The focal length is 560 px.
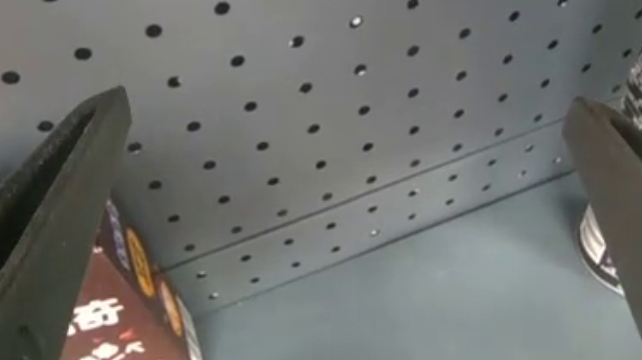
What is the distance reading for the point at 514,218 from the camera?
35.2cm

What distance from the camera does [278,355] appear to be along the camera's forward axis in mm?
310

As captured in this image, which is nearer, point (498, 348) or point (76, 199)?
point (76, 199)

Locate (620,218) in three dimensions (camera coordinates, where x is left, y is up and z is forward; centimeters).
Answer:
(-5.6, -0.7, 10.7)

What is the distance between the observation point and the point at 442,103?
0.897ft

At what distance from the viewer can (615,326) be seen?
1.004ft

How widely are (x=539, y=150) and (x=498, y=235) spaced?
0.187 ft

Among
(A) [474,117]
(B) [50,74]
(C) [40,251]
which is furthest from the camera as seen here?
(A) [474,117]

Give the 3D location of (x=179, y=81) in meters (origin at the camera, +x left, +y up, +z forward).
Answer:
(0.053, 0.037, 0.207)

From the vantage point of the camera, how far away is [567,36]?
0.894ft

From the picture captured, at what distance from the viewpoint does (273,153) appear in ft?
0.835

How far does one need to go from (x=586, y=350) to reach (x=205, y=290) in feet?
0.665

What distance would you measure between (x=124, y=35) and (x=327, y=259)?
0.191m

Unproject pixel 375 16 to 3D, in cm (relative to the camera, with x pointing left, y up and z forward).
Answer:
(-2.2, 6.5, 22.0)

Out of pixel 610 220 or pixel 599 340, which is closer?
pixel 610 220

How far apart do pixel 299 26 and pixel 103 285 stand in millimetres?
118

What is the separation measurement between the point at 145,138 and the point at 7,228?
13.6 centimetres

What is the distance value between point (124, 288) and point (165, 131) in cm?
6.2

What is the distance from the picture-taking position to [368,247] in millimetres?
341

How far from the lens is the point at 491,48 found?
259 mm

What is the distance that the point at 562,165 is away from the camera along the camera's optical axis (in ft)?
1.177

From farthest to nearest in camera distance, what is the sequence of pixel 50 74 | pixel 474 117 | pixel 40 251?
pixel 474 117 > pixel 50 74 > pixel 40 251

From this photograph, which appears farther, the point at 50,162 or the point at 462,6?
the point at 462,6
